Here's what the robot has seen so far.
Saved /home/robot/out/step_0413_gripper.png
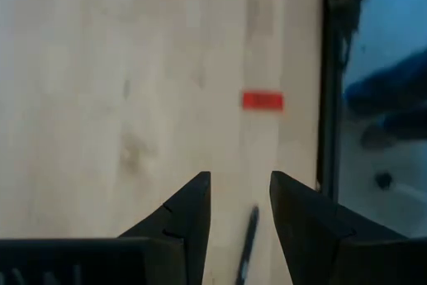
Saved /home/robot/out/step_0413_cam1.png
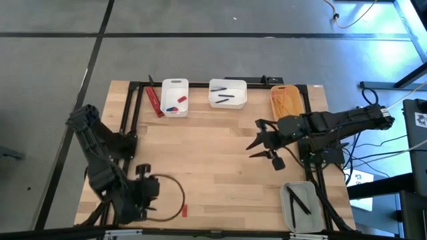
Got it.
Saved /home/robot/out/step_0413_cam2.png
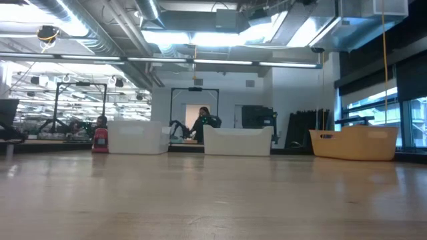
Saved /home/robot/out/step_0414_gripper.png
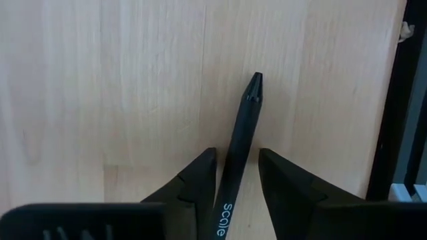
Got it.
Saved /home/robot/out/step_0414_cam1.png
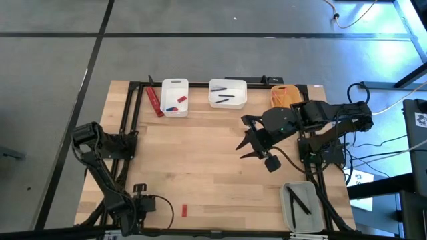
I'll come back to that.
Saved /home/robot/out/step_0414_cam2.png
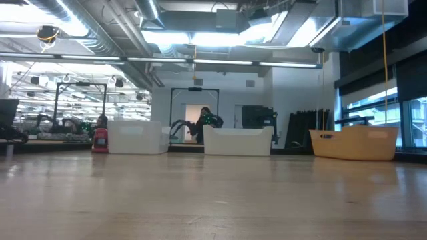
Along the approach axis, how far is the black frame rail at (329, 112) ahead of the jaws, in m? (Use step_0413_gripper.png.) 0.223
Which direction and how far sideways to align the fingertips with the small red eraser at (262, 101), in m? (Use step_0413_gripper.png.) right: 0.047
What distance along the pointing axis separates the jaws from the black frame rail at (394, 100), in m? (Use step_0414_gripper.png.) 0.006
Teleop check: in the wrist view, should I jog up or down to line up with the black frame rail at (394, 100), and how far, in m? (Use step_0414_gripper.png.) up: 0.029
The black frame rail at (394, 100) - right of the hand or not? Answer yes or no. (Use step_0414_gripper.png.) yes
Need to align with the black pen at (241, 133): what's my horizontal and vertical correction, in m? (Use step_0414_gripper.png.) right: 0.002, up: 0.016
